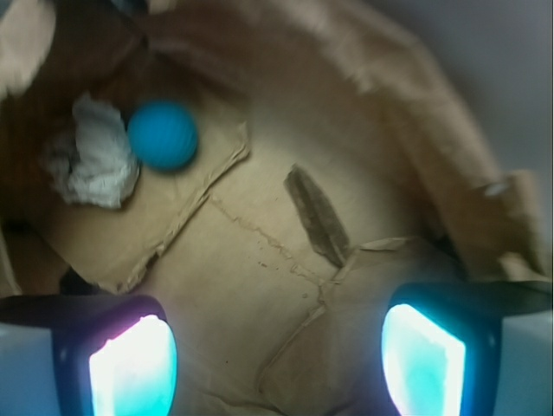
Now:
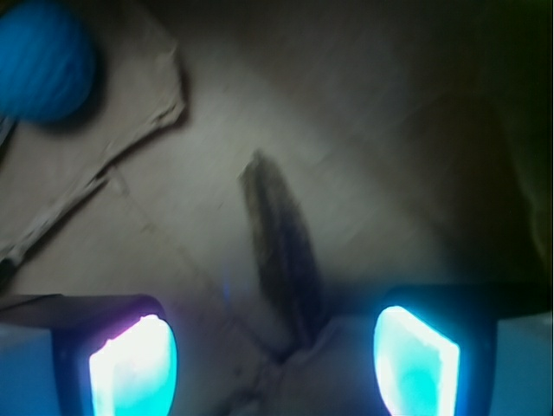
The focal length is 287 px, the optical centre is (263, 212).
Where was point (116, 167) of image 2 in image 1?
[212, 188]
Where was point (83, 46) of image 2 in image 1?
[194, 124]
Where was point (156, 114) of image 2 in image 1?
[234, 154]
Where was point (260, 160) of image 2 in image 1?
[297, 169]
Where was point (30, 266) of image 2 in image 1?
[166, 256]
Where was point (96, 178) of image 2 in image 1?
[203, 195]
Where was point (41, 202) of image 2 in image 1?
[169, 217]
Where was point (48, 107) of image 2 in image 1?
[180, 159]
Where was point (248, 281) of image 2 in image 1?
[301, 238]
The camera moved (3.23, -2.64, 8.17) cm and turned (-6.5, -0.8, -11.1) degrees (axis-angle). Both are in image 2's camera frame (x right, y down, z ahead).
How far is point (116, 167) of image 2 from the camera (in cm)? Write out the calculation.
In image 1: (212, 188)
Lens distortion: small
Corrected for the turn = (212, 188) rotated by (6.5, 0.8, 11.1) degrees = (224, 146)
Disparity in x = 224 - 116 = 108 px
Pixels from centre = 224 - 263 = -39 px
Depth = (focal length * move right - pixels from centre * move ahead) / disparity = (287 * 3.23 - (-39) * 8.17) / 108 = (927.01 - (-318.63)) / 108 = 1245.64 / 108 = 11.5 cm
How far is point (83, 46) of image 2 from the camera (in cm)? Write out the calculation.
In image 1: (194, 124)
Lens distortion: too large to triangulate
Depth ~ 8.8 cm
